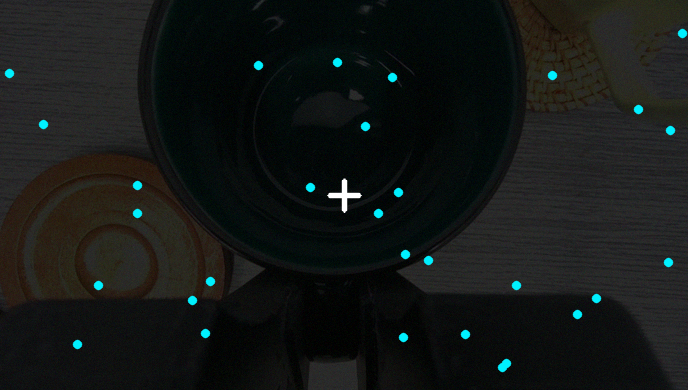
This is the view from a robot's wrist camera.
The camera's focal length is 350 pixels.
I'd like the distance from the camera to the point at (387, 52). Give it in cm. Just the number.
12.5
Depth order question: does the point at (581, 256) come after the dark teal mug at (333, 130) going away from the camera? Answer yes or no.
Yes
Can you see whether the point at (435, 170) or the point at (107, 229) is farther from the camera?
point at (107, 229)
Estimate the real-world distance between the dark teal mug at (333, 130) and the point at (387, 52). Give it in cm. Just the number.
3.4
